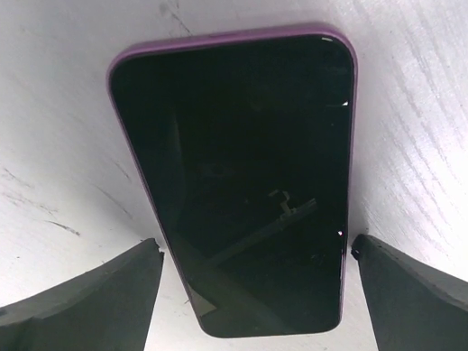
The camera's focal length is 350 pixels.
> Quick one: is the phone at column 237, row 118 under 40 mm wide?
no
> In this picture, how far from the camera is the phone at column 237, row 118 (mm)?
approx. 103 mm
